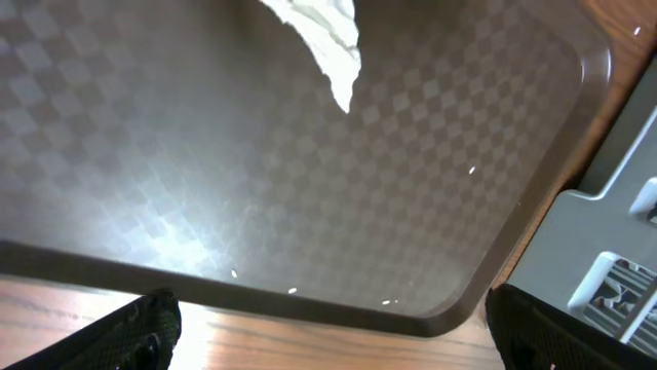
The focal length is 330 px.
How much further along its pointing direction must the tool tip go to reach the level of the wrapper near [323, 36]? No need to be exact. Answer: The wrapper near [323, 36] is 138 mm ahead.
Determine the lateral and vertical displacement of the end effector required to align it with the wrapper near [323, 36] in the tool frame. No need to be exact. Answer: About 4 mm left and 65 mm up.
